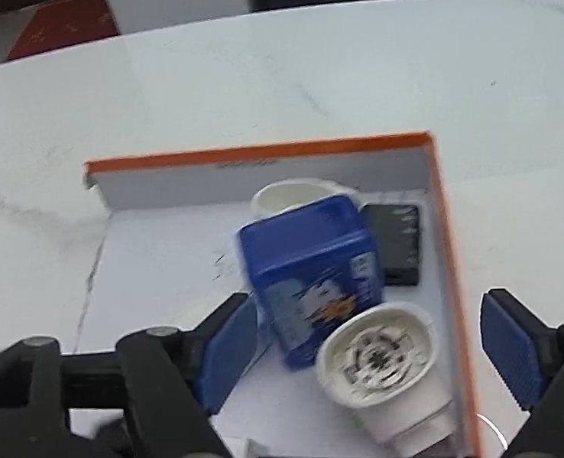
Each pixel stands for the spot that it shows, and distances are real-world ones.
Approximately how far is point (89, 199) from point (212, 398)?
348 millimetres

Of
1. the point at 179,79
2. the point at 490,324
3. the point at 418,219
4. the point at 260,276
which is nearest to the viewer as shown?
the point at 490,324

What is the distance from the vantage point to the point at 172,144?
439 millimetres

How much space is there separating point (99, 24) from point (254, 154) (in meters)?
1.947

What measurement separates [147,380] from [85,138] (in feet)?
1.384

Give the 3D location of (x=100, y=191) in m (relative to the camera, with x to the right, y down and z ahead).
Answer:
(-0.127, -0.024, 0.384)

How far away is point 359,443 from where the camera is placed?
270mm

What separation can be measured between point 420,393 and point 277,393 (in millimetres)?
86

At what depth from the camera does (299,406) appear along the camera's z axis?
0.289 m

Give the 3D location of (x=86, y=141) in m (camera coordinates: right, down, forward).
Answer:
(-0.168, -0.070, 0.464)

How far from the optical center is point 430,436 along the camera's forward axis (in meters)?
0.240

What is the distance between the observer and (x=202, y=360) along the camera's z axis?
103mm

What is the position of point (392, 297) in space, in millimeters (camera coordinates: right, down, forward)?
(61, 39, 316)

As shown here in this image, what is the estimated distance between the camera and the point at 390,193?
36.0 centimetres

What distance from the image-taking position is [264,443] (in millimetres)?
280

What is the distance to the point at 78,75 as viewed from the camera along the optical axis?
53.3 centimetres

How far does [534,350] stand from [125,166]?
1.032 feet

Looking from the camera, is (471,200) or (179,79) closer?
(471,200)

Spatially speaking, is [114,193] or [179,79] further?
[179,79]

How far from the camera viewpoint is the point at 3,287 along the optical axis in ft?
1.258

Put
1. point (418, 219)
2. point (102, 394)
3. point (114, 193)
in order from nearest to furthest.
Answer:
point (102, 394) < point (418, 219) < point (114, 193)

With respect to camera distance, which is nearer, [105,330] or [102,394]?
[102,394]

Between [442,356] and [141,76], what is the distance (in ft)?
1.212
